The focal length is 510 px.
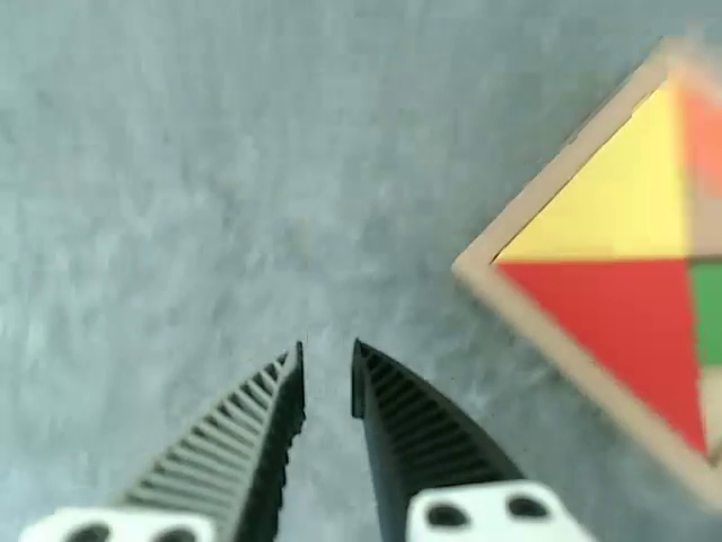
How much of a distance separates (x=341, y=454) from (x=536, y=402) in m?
0.076

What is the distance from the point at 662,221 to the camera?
7.36 inches

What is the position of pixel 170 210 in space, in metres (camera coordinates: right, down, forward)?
(-0.079, -0.026, 0.214)

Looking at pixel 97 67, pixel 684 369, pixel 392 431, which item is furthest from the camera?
pixel 97 67

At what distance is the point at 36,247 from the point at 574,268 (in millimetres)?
218

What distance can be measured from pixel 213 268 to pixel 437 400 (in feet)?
0.440

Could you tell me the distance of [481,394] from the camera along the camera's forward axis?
19.3 cm

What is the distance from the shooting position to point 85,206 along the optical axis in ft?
0.715

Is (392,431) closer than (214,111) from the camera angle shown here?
Yes

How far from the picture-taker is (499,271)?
0.624ft

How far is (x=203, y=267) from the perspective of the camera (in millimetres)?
210

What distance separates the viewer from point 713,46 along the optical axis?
0.204 metres

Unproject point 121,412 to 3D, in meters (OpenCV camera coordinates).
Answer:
(-0.095, 0.056, 0.204)

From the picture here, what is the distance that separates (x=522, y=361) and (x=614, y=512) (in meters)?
0.060

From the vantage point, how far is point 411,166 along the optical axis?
0.683 ft

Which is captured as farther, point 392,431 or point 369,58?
point 369,58

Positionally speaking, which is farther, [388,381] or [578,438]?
[578,438]

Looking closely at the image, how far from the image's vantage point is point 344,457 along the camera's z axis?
0.194 meters

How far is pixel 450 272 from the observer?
0.660 ft

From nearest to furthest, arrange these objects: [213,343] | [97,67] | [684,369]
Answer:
[684,369]
[213,343]
[97,67]

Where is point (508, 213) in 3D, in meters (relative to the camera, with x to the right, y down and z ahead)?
(0.056, -0.022, 0.193)

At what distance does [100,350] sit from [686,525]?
230mm

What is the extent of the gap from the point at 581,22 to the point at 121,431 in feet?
0.814
